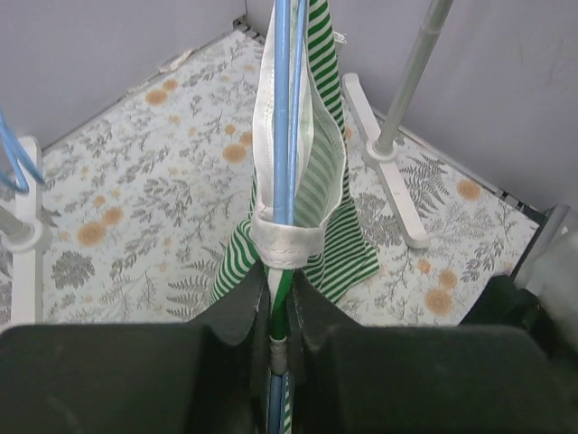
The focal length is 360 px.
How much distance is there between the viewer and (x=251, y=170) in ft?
1.990

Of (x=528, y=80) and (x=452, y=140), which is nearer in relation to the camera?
(x=528, y=80)

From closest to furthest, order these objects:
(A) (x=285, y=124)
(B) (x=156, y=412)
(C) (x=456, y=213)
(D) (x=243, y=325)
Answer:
1. (B) (x=156, y=412)
2. (D) (x=243, y=325)
3. (A) (x=285, y=124)
4. (C) (x=456, y=213)

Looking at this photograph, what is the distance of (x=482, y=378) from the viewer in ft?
0.099

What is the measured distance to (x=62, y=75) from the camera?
0.577 meters

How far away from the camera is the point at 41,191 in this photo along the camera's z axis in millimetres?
568

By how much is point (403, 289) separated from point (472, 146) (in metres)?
0.307

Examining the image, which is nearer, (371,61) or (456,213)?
(456,213)

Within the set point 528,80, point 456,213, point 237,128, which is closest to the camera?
point 528,80

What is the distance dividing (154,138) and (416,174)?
46.7cm

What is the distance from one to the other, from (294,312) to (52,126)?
2.255ft

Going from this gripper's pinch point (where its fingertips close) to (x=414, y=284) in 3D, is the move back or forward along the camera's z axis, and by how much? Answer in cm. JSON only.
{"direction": "forward", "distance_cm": 37.9}

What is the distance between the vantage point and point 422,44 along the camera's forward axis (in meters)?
0.415

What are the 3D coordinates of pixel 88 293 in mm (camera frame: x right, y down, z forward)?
(-275, 104, 498)

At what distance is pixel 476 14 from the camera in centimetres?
48.8

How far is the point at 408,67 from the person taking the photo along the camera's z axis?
0.450m

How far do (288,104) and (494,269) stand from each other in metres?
0.556

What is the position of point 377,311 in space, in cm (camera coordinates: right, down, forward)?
(13.6, 13.0, 50.6)

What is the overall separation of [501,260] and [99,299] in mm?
607

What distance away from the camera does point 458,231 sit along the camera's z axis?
0.572 meters

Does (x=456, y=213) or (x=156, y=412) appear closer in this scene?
(x=156, y=412)

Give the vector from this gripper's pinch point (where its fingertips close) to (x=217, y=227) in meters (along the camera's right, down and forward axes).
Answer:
(-0.100, -0.007, 0.405)

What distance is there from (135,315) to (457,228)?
511mm

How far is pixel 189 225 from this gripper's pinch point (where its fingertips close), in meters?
0.429

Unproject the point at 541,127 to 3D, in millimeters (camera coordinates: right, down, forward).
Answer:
(393, -140, 530)

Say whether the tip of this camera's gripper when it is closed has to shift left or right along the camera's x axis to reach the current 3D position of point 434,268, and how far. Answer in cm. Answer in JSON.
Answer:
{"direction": "right", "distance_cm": 23.6}

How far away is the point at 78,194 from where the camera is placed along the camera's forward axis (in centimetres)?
56.9
